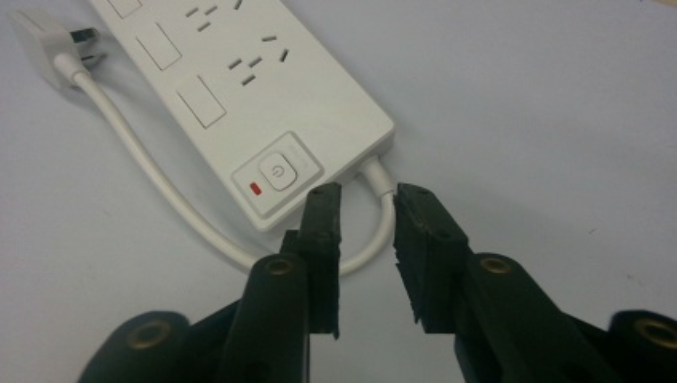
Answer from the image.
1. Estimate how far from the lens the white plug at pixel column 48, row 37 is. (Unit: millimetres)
183 mm.
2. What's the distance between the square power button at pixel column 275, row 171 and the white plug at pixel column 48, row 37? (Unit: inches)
5.7 in.
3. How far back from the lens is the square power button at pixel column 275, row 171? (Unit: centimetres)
16.7 cm.
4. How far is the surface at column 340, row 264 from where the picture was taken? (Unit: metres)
0.174 m.
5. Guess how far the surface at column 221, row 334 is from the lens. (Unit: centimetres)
6.7 cm.
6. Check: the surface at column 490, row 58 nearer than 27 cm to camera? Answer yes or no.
Yes.
